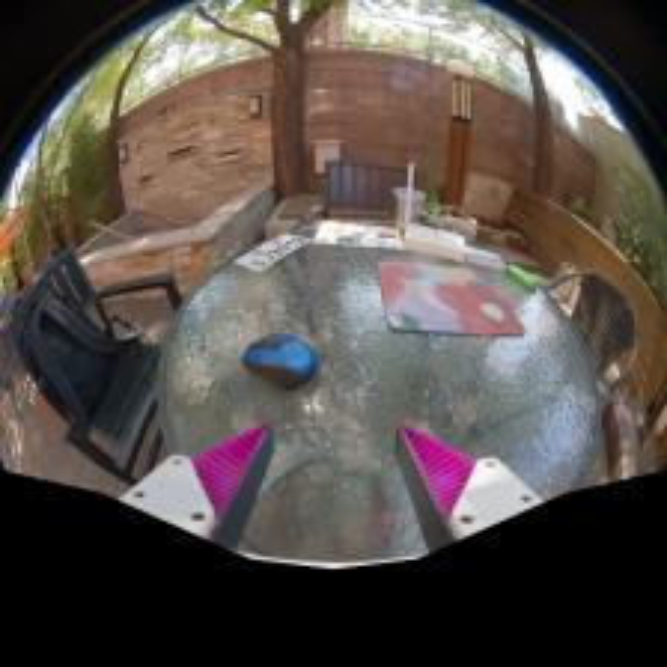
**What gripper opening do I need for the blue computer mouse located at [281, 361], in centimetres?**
5.4 cm

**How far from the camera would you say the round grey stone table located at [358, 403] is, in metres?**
0.274 m

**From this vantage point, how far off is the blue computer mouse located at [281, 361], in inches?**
11.1 in

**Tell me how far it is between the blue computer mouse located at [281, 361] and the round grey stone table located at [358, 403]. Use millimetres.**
96 mm

